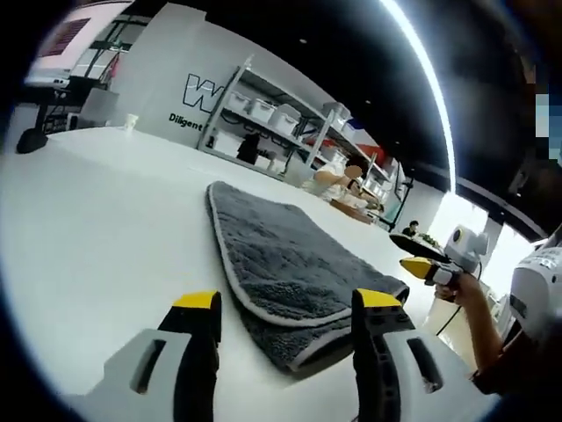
Query: What depth does the camera see the spot at (399, 270) at, in millimeters? Roughly is fine.
Result: Around 443 mm
Query: How far away from the viewer does the spot at (338, 124) sit, in millimeters? Roughly is fine.
Result: Around 2861 mm
Query: The spot at (190, 135) closer than 1000 mm to the lens? Return a boolean.
Result: False
Query: Camera-to-spot at (423, 287) range, in millimeters? Roughly is fine.
Result: Around 387 mm
Query: I want to know how far the spot at (165, 163) is from the camera. Answer in millimeters. Roughly is fine.
Result: Around 407 mm
Query: Find which of the spot at (180, 309) and the spot at (236, 105) lies farther from the camera.
Result: The spot at (236, 105)
Query: Find the real distance, not the image one, between the spot at (236, 105) and the spot at (399, 270). Answer in millimeters. Roughly is fine.
Result: Around 2697 mm
